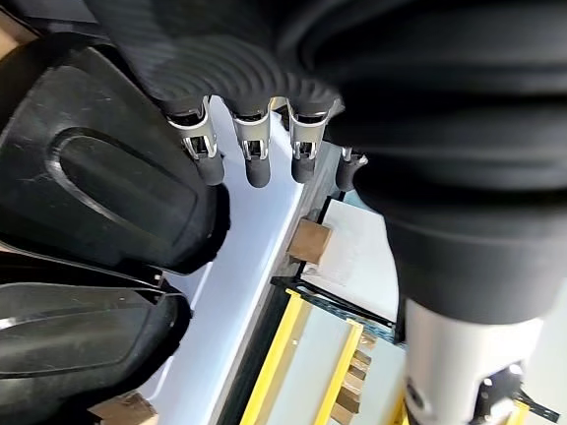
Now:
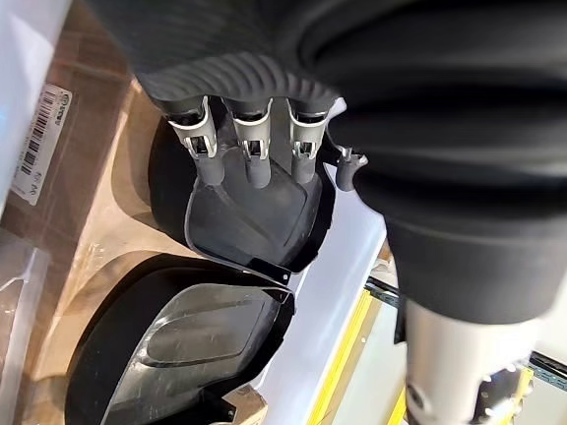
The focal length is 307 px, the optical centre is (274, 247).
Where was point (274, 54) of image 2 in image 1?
on the gripper
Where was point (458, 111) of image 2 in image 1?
on the gripper
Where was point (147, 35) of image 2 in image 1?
on the gripper
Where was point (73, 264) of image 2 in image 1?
out of view
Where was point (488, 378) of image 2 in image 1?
on the gripper
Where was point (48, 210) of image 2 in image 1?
out of view
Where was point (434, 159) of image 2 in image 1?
on the gripper
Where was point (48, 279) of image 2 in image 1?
out of view
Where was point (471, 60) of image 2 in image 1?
on the gripper
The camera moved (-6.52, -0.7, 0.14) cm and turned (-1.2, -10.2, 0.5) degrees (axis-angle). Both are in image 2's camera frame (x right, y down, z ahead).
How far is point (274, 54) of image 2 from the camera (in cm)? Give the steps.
Same point in image 1: it moves with the camera, so can't triangulate
Estimated depth ≈ 6.8 cm
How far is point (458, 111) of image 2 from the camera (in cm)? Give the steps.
Same point in image 1: it moves with the camera, so can't triangulate
Estimated depth ≈ 4.6 cm
